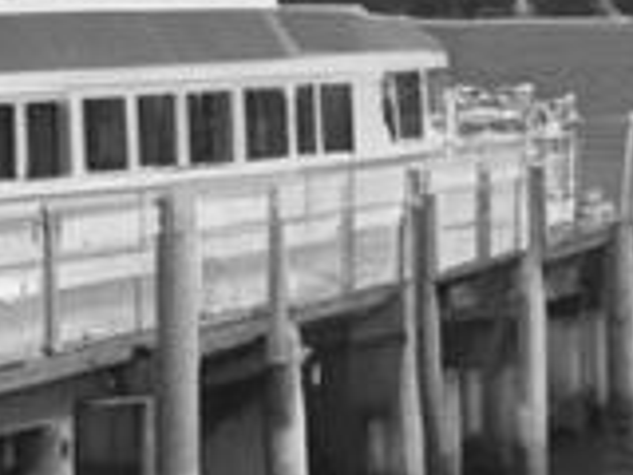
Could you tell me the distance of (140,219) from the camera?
2456 centimetres

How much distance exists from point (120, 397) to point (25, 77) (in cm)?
573

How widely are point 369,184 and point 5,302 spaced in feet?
34.5

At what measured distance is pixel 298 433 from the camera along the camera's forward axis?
24.8 metres

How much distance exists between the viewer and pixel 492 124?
4124cm

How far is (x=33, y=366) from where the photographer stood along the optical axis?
21.0 m

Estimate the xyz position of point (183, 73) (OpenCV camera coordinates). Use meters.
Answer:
(-1.04, -1.29, 30.00)

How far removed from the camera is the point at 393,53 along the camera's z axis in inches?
1352

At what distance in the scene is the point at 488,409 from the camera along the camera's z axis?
31230mm

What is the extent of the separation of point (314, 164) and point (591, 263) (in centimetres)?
415

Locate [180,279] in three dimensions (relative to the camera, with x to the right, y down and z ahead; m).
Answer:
(-0.78, 0.24, 21.74)

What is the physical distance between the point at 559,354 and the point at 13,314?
12393mm

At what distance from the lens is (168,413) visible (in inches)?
875

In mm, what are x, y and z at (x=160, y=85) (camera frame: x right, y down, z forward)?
(-1214, -1182, 29644)

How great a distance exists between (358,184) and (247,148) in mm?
1192

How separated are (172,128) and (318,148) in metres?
2.97

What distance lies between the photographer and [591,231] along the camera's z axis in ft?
111

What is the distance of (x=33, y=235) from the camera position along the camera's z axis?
2619cm
